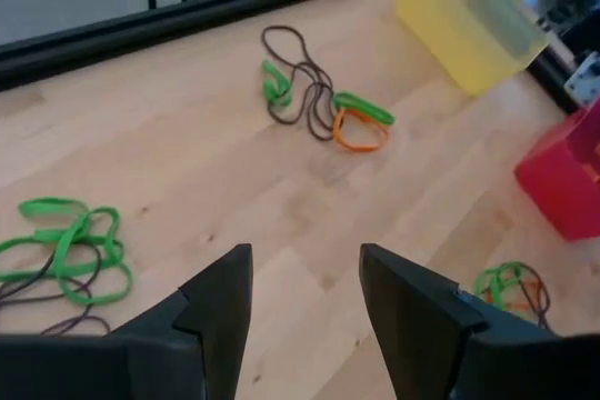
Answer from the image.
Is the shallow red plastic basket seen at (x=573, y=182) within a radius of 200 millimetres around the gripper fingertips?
no
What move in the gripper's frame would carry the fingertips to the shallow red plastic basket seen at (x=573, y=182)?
right by 321 millimetres / down by 57 millimetres / forward by 283 millimetres
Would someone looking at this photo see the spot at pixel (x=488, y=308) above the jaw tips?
no
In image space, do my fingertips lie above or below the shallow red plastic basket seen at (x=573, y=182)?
below
